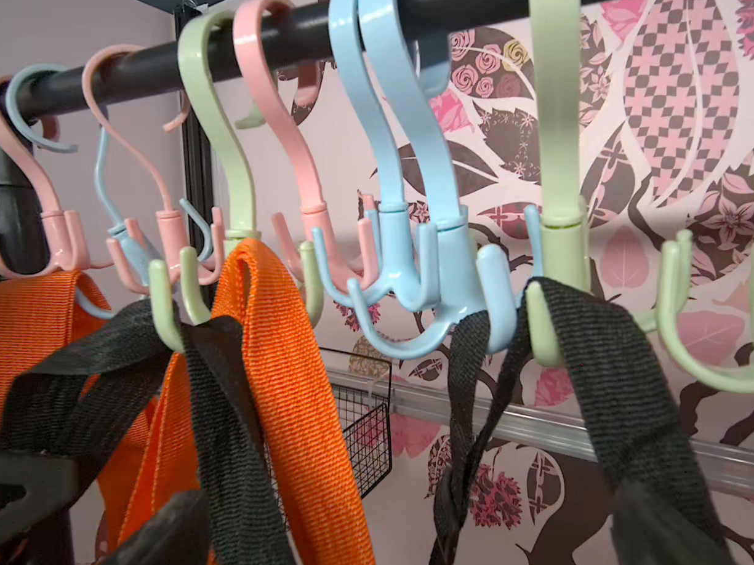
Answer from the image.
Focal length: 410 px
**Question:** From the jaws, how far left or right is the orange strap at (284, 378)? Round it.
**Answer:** Left 5 centimetres.

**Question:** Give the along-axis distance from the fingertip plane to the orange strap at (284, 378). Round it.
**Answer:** 6 centimetres.

